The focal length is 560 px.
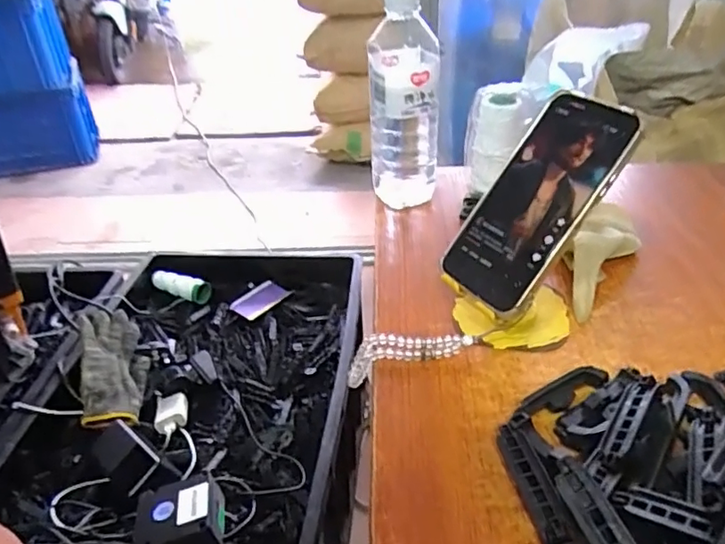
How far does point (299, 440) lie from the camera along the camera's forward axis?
2.510ft

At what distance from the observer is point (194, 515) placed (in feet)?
1.88

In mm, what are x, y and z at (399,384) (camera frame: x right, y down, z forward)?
(26, 78, 394)

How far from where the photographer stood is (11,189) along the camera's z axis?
222.0 centimetres

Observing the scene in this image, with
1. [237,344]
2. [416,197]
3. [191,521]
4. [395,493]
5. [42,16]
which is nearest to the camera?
[395,493]

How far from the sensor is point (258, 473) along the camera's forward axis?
2.446ft

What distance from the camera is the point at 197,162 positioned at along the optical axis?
219.0cm

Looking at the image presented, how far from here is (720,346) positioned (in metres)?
0.41

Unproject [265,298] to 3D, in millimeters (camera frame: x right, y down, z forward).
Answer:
(-172, 48, 1022)

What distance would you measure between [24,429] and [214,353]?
27.3 cm

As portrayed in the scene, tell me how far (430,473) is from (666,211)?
444 millimetres

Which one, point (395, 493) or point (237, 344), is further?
point (237, 344)

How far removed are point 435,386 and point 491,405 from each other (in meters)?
0.04

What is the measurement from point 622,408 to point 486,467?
9.3 centimetres

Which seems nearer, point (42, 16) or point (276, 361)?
point (276, 361)

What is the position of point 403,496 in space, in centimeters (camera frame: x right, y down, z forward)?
(2.4, 13.1, 32.9)

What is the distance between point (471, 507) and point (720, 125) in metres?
0.89

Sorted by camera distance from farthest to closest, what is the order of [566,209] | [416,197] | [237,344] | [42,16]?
[42,16] > [237,344] > [416,197] > [566,209]

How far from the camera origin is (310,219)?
180.0 centimetres

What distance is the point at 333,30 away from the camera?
184.9 cm

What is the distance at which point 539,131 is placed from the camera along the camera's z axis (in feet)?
1.39

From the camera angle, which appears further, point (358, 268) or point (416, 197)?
point (358, 268)

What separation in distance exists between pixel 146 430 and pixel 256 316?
0.874 feet
